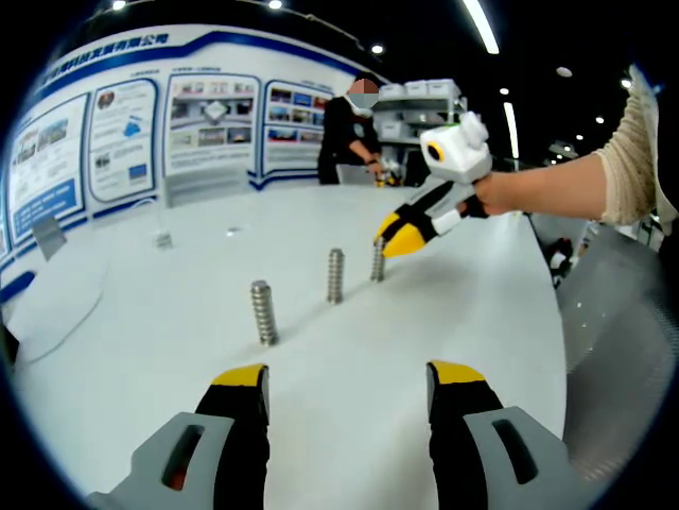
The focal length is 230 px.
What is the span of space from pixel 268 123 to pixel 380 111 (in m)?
1.821

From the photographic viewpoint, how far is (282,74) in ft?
5.756

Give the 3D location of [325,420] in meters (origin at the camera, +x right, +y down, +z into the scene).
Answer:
(-0.011, 0.102, 0.117)

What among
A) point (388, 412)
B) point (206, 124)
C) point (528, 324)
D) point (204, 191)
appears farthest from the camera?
point (206, 124)

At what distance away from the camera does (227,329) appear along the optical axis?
0.185m

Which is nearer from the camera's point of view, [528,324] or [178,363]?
[178,363]

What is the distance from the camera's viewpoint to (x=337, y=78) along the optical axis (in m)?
2.244

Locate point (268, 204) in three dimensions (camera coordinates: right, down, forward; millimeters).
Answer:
(-256, -191, 733)

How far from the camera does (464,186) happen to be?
224mm

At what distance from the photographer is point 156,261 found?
29.5 centimetres

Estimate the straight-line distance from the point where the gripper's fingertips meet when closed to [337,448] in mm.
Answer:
56

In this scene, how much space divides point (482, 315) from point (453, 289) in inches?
2.37

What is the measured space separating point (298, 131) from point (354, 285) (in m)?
2.487

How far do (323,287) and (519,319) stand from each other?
9.88 inches

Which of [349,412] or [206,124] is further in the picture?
[206,124]

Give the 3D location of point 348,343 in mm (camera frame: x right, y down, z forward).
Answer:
(5, 72, 185)

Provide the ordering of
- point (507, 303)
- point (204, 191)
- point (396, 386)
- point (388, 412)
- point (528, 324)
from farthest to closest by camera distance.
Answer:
point (204, 191) > point (507, 303) > point (528, 324) > point (396, 386) > point (388, 412)

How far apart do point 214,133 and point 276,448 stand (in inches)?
89.12

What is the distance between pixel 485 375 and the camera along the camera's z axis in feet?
0.470

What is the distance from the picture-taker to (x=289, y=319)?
210 millimetres

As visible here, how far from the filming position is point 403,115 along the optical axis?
3.294m

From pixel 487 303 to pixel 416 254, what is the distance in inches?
6.28

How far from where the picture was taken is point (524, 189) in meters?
0.213

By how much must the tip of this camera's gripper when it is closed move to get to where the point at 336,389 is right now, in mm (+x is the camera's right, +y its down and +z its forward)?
(-8, 33, 26)

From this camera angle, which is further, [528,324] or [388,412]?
[528,324]

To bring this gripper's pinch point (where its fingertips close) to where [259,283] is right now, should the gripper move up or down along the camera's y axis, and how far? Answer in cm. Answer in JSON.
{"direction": "up", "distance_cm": 4.1}

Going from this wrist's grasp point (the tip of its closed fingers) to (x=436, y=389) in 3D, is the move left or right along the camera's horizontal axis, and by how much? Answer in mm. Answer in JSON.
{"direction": "right", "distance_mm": 35}
